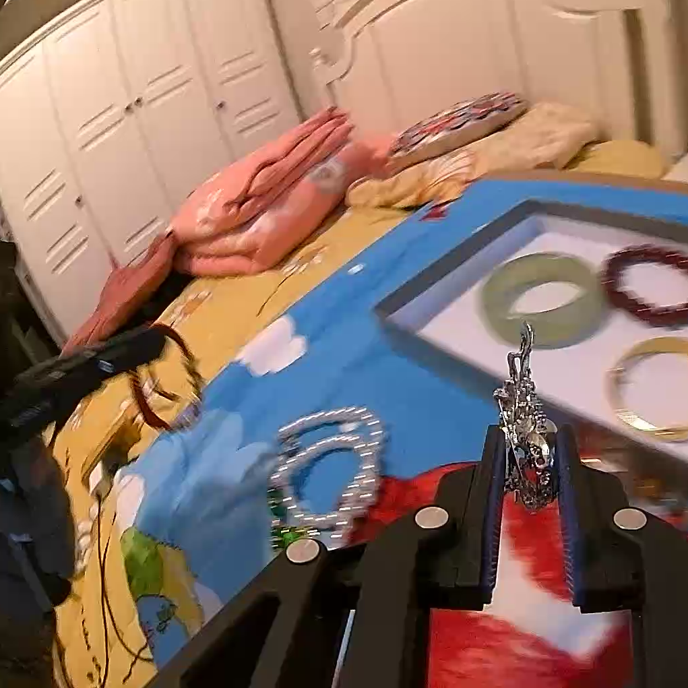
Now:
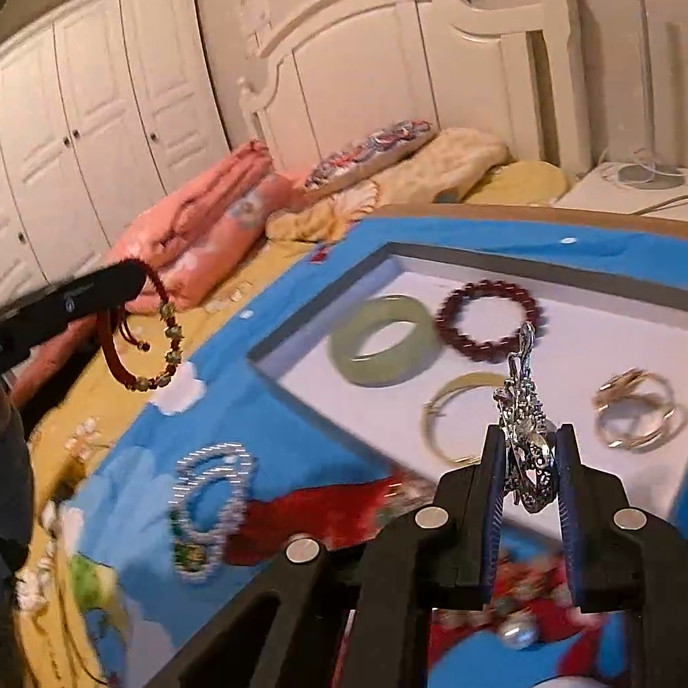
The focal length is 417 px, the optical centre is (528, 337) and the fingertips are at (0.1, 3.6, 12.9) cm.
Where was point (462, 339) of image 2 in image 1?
[634, 303]
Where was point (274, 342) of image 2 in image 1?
[407, 296]
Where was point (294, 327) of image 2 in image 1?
[428, 281]
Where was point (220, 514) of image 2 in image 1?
[344, 493]
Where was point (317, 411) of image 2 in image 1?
[480, 369]
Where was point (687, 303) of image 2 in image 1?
out of view
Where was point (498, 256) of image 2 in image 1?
[655, 221]
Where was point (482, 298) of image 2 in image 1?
[644, 264]
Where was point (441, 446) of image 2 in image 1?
[633, 414]
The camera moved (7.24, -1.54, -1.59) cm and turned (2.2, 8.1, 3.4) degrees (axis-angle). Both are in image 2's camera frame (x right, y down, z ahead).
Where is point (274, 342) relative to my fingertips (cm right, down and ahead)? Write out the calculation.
Same point in image 1: (407, 296)
Lens distortion: too large to triangulate
Depth by eye ~ 27.6 cm
Right of the camera ~ -19.4 cm
Down from the camera ~ 0.4 cm
Offset = (right, down, depth) - fingertips = (-19.4, 0.4, 27.6) - (0.1, 3.6, 12.9) = (-19.5, -3.2, 14.7) cm
Between the fingers? no
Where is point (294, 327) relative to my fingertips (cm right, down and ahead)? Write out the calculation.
Same point in image 1: (428, 281)
Lens distortion: too large to triangulate
Depth by eye ~ 29.1 cm
Right of the camera ~ -18.4 cm
Down from the camera ~ -0.8 cm
Offset = (right, down, depth) - fingertips = (-18.4, -0.8, 29.1) - (0.1, 3.6, 12.9) = (-18.5, -4.4, 16.2) cm
Between the fingers? no
